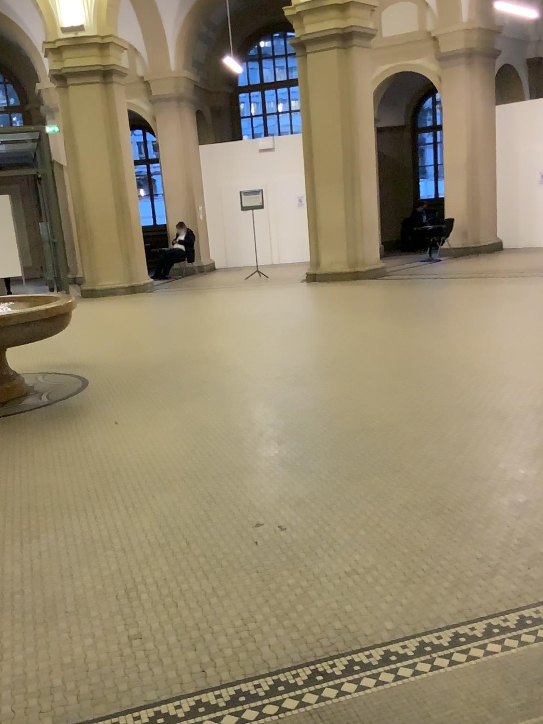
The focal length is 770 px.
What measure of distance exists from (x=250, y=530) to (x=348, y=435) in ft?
4.51

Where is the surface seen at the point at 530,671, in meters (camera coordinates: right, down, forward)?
(0.76, 0.92, 2.27)

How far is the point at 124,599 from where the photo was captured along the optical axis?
2.91 meters

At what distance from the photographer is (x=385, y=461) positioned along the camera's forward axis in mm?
4200

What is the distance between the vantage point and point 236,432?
4925 millimetres

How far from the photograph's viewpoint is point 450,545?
314 cm

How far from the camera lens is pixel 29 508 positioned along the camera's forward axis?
12.9ft

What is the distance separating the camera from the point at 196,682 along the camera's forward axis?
235 cm

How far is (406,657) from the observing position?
2.40 metres

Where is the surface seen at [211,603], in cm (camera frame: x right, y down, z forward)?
(-23, 90, 284)

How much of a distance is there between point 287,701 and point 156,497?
6.11ft

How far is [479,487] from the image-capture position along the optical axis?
3733 mm

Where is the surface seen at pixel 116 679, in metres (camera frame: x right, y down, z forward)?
(-0.49, 1.00, 2.39)

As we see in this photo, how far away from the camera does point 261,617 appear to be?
8.89 feet
